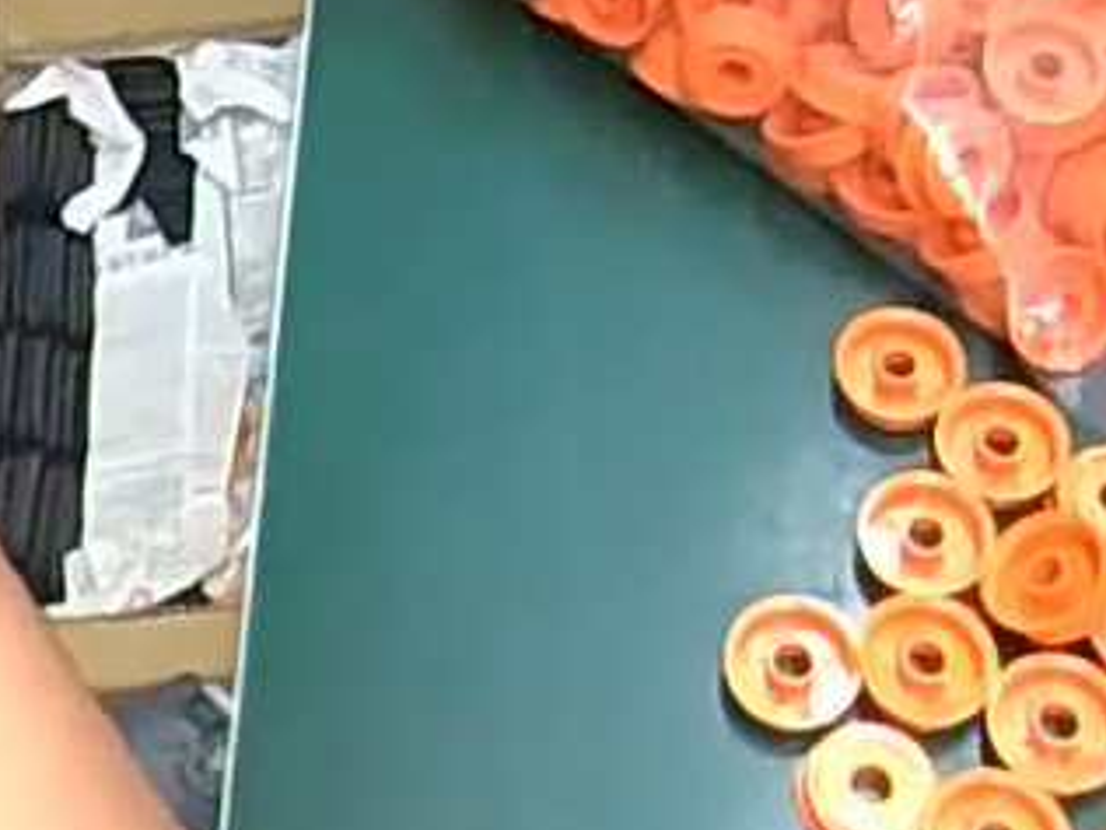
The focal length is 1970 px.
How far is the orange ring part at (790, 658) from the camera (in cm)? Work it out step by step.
Opposite edges: (790, 594), (790, 740)
Physical size: about 2.8 cm
Apparent size = 740 - 594 = 146 px
Distance = focal length * physical size / apparent size = 1970 * 2.8 / 146 = 37.8 cm
